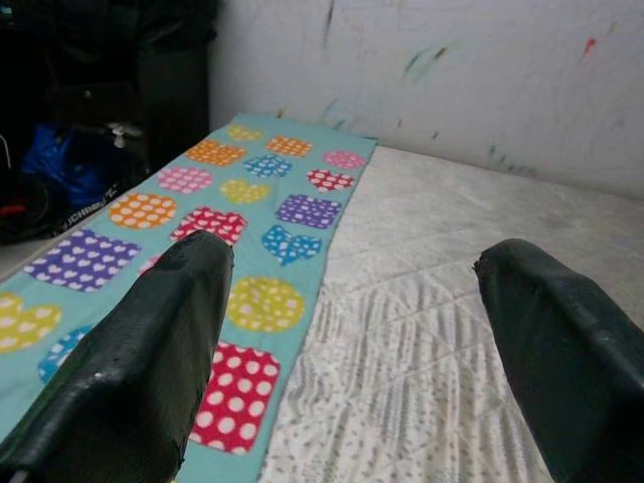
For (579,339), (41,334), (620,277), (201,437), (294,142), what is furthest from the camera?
(294,142)

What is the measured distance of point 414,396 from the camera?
1.856 ft

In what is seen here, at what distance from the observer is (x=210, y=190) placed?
0.964 meters

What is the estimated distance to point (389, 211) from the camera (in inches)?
39.41

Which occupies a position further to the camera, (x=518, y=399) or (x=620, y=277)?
(x=620, y=277)

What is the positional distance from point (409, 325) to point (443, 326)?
59mm

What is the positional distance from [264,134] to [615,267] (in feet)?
3.279

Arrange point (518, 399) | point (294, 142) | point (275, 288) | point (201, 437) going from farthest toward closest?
point (294, 142) > point (275, 288) > point (201, 437) > point (518, 399)

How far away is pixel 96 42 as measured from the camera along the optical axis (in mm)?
1049

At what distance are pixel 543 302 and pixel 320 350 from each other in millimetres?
566

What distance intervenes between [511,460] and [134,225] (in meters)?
0.739

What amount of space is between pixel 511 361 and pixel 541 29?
1348 mm

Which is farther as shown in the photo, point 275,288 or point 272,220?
point 272,220

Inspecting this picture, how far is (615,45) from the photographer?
111.9cm

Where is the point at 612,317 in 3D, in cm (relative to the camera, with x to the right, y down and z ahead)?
(4.7, 1.2, 6.5)

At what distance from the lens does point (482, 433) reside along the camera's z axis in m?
0.530

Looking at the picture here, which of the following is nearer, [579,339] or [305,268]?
[579,339]

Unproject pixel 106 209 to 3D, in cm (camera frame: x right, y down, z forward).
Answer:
(-44.0, -6.1, 83.6)

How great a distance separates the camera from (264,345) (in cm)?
60.5

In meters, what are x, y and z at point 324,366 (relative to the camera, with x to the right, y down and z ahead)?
(0.004, 0.184, 0.593)

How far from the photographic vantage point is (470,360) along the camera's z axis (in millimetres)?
632

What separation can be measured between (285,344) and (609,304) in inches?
22.56

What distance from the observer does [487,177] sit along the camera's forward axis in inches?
49.76
